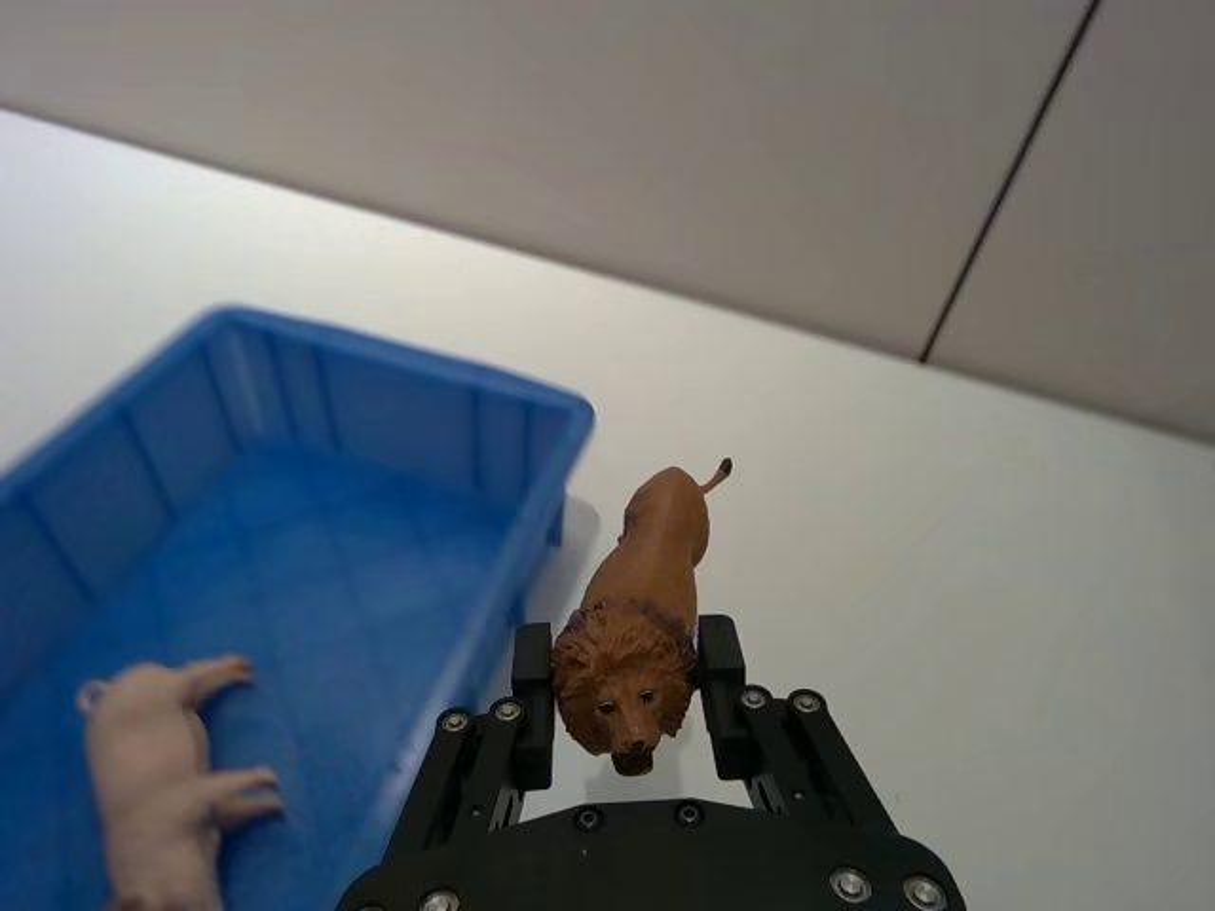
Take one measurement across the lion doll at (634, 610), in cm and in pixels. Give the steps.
Actual size ≈ 2.6 cm
Edge pixels: (581, 602), (697, 620)
Size in the image = sqrt((697 - 581)^2 + (620 - 602)^2) = 117 px
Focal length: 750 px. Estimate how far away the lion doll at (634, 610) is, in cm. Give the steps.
Distance from the camera = focal length * actual size / size in the image = 750 * 2.6 / 117 = 16.7 cm
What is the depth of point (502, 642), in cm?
29.2
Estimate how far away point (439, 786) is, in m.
0.133
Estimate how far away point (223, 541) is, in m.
0.319
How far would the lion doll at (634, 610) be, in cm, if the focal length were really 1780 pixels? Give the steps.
Distance from the camera = focal length * actual size / size in the image = 1780 * 2.6 / 117 = 39.6 cm
